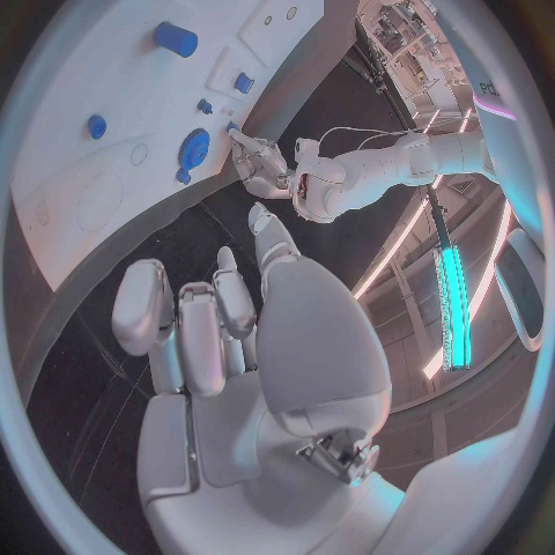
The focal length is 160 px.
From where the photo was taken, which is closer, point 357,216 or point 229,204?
point 229,204

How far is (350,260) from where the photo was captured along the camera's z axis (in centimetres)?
122.1

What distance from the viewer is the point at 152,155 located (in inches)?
5.48

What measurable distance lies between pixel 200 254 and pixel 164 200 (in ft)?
2.128

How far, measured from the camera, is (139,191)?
15.6 cm

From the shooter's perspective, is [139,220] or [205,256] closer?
[139,220]

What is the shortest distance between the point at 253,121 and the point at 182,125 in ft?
0.798

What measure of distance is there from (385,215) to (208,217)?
1.372 meters

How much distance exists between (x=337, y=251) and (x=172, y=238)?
3.761 ft

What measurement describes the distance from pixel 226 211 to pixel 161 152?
30.35 inches

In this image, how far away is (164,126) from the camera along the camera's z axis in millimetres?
127

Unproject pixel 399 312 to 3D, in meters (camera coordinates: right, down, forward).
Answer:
(2.170, 0.486, 2.134)

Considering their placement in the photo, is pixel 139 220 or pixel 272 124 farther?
pixel 272 124

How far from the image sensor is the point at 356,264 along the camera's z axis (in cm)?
123.6

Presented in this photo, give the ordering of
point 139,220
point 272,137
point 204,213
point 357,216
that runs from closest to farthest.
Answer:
point 139,220 < point 272,137 < point 204,213 < point 357,216

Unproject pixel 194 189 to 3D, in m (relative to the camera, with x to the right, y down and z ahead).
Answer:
(-0.183, -0.166, 0.319)

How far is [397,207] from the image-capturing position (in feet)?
3.530

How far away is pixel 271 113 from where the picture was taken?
366mm

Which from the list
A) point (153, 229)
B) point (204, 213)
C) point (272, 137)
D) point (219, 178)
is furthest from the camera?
point (204, 213)

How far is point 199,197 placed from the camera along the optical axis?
37.4cm

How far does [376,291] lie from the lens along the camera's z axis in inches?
106.46

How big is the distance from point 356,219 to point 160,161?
49.63 inches

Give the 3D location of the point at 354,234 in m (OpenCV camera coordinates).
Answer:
(0.654, -0.277, 1.136)
